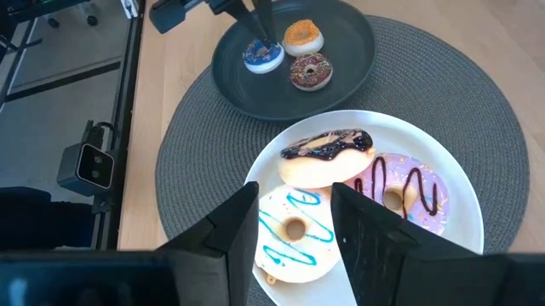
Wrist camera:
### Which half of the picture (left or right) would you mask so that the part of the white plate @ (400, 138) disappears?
right

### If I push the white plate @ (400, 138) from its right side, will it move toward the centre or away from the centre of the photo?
toward the centre

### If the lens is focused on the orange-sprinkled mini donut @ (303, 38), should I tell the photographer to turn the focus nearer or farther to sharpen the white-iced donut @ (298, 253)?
nearer

